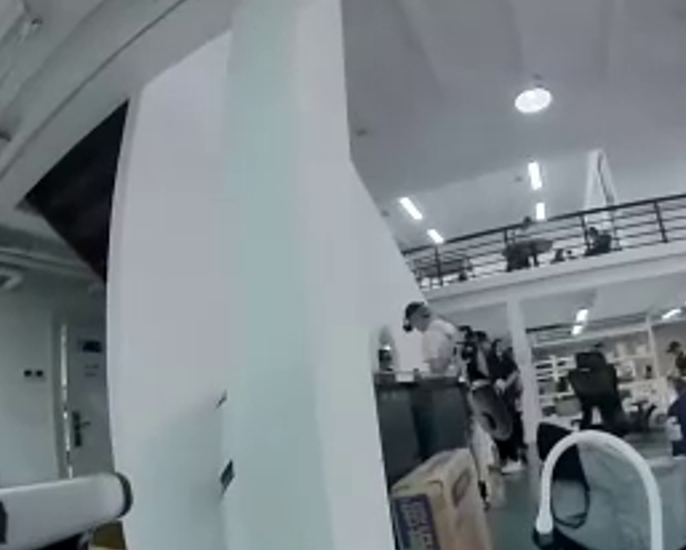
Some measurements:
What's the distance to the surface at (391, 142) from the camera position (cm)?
Roughly 688.9 cm

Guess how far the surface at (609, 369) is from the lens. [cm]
Roughly 284.1 cm

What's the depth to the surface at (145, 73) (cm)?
Roughly 169.4 cm

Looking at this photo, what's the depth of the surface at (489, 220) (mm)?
Roughly 7236 mm

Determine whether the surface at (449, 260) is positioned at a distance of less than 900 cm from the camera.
Yep

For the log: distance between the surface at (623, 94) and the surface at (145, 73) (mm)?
Roughly 6435 mm

